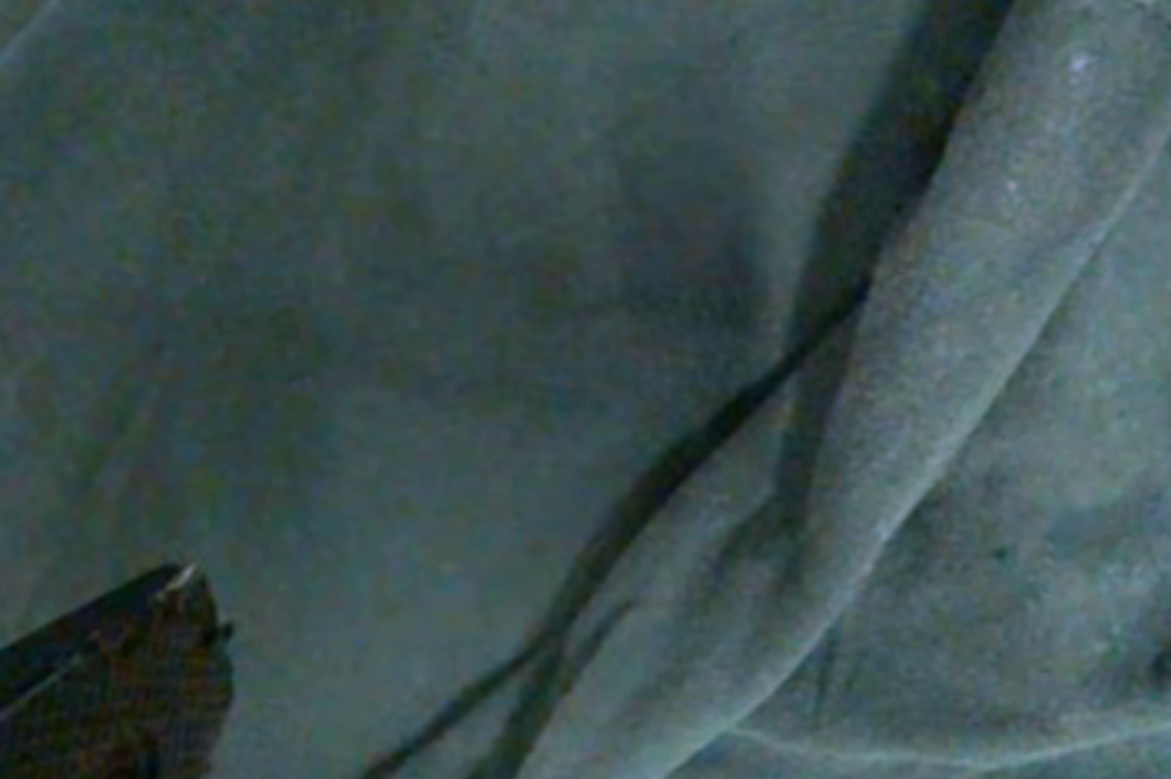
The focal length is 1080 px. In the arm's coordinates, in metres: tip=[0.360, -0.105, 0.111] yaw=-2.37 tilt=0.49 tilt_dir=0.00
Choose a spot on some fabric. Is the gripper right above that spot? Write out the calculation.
Fabric: at (748, 167)
Spot straight below the gripper: (937, 383)
Error right in the image ≈ -0.042 m
Error up in the image ≈ 0.037 m
Image right, in the arm's axes = (cos(yaw), sin(yaw)) = (cos(-2.37), sin(-2.37)) = (-0.717, -0.697)
Image up, in the arm's axes = (-sin(yaw), cos(yaw)) = (0.697, -0.717)
Move = error right · image right + error up · image up = -0.042 · (-0.717, -0.697) + 0.037 · (0.697, -0.717) = (0.056, 0.003) m
Goal = tip + move = (0.360, -0.105) + (0.056, 0.003) = (0.416, -0.102) m
Length of the move = √(0.056² + 0.003²) = 0.056 m
Lined up (within 0.02 m)? 0.056 ≥ 0.02, so no
